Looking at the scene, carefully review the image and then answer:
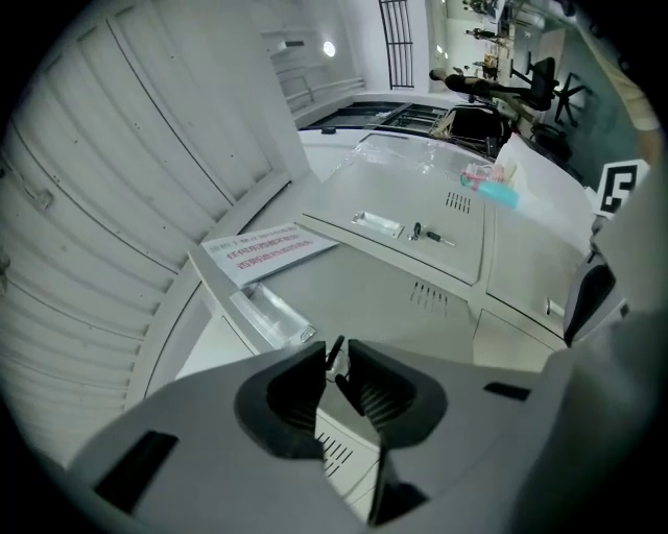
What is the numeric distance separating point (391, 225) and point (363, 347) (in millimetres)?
279

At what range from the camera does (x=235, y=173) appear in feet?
3.43

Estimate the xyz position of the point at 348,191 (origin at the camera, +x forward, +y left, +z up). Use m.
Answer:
(0.398, -0.034, 0.202)

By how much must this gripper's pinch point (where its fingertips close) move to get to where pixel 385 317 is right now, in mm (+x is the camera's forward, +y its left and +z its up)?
(134, -74, -31)

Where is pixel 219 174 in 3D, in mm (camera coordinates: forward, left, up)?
(947, 889, 706)

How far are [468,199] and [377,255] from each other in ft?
0.98

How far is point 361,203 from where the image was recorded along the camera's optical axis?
363 millimetres

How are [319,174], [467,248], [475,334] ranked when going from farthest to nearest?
[319,174] → [467,248] → [475,334]

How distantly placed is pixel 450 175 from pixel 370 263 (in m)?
0.51

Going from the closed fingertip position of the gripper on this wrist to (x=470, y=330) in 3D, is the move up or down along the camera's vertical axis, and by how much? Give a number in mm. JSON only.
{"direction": "down", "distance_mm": 48}

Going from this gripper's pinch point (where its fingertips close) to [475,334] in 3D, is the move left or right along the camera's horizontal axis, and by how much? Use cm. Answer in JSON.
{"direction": "right", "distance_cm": 21.8}

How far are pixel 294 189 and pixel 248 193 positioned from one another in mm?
406

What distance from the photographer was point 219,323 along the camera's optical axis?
11.97 inches

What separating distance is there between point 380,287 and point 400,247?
90mm

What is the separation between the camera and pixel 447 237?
0.28 meters

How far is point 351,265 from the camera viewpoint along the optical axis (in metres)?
0.30

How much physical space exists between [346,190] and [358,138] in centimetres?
172.9

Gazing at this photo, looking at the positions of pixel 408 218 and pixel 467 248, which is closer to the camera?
pixel 467 248

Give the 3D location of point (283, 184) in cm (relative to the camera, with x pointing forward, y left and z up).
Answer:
(127.7, 46.6, 73.8)

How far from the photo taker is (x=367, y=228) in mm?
326

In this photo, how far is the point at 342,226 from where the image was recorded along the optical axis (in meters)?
0.35

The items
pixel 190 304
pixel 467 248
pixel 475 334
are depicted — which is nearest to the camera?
pixel 475 334

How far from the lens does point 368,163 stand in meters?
0.45

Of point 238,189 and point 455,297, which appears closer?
point 455,297

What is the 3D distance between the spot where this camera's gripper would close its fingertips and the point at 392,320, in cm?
15.8

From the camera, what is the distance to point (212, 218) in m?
1.06

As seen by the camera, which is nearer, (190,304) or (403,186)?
(403,186)
